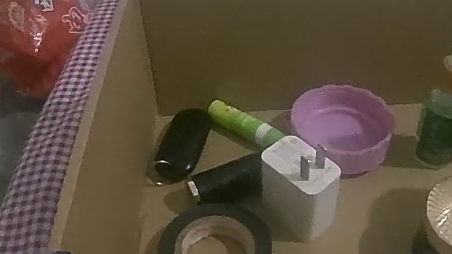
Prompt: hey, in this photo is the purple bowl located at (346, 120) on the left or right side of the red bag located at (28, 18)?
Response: right

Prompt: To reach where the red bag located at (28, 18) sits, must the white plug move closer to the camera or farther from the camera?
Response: farther

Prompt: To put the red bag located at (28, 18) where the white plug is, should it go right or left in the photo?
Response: right

